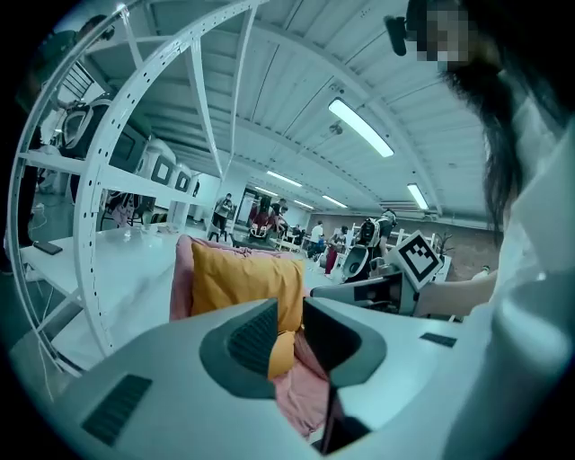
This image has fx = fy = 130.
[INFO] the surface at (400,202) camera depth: 347.8 cm.
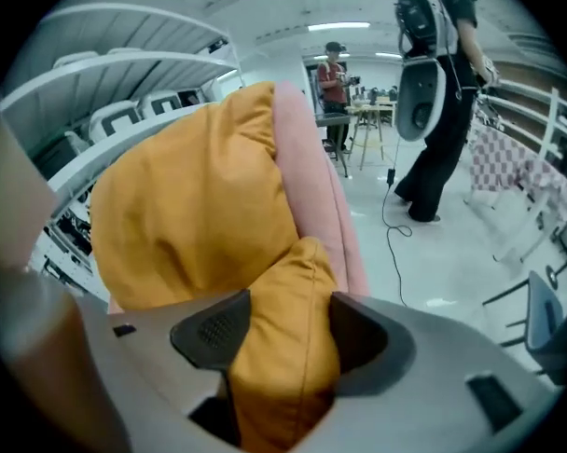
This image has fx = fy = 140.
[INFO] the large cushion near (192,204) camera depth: 13.9 cm.
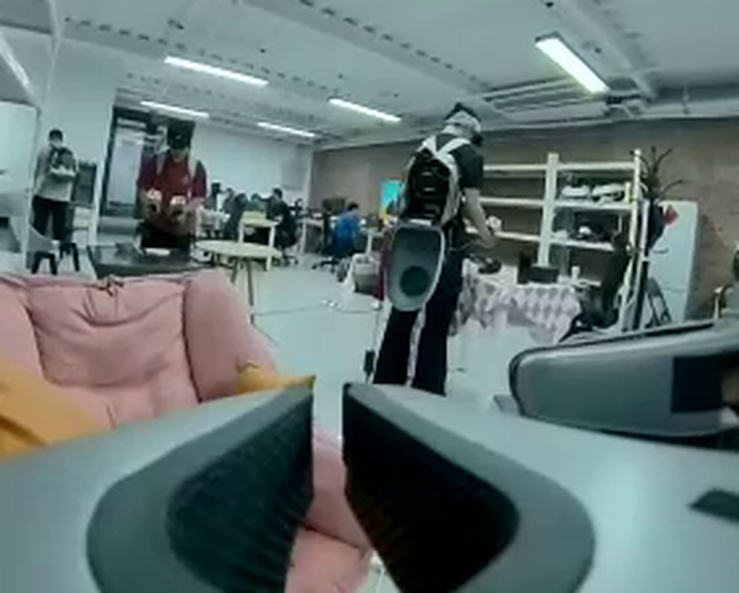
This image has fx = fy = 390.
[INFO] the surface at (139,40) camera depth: 350.0 cm.
